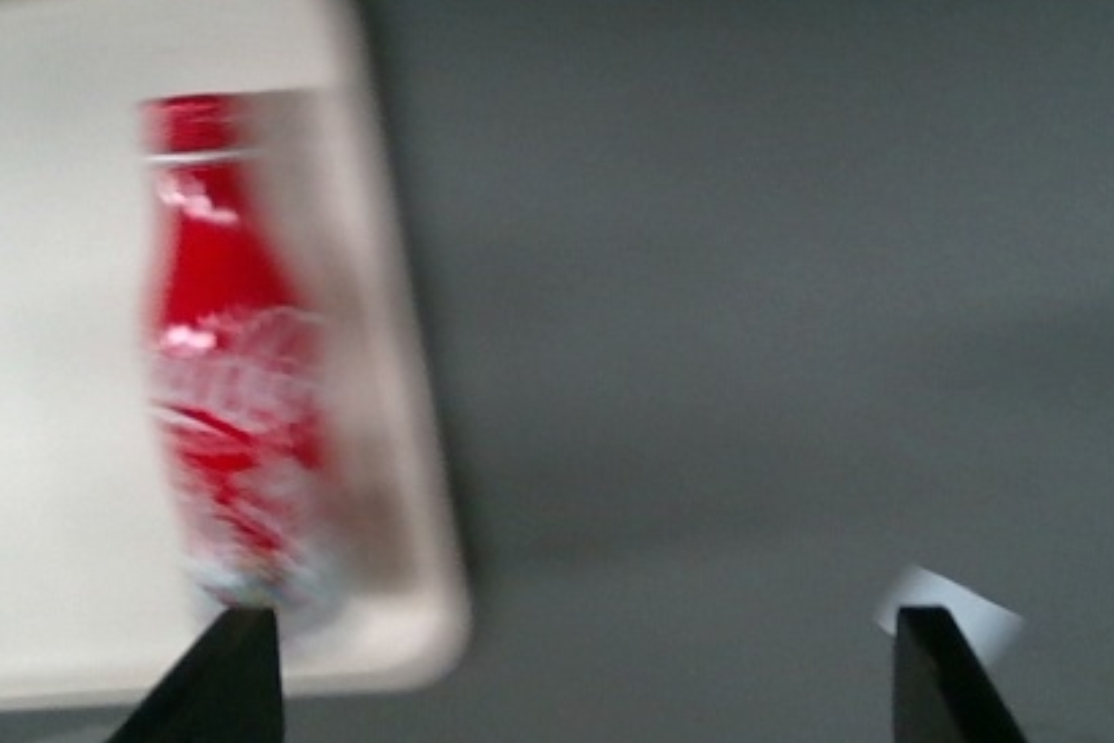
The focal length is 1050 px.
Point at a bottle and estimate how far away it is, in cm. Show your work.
Location: (234, 340)
Edge pixels: (150, 369), (323, 355)
Span in pixels = sqrt((323 - 150)^2 + (369 - 355)^2) = 174 px
Physical span ≈ 5.4 cm
Depth = focal length * physical span / span in pixels = 1050 * 5.4 / 174 = 32.6 cm
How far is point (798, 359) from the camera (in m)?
0.358
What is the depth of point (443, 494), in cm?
38.0
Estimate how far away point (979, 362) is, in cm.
35.2
